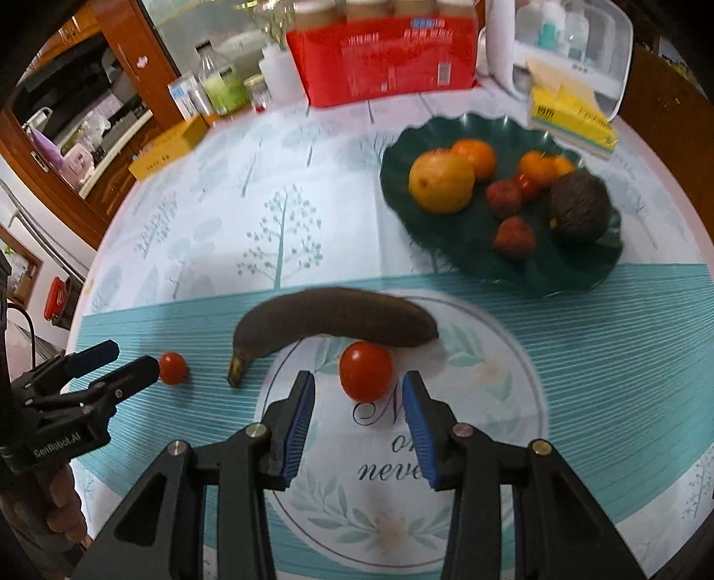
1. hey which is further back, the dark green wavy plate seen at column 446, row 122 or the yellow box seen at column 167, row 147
The yellow box
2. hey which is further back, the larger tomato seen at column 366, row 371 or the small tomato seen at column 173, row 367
The small tomato
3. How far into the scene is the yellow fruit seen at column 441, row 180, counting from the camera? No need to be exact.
18 cm
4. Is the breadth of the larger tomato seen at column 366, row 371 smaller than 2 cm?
No
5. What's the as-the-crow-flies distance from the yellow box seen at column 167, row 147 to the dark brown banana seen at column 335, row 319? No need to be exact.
53 cm
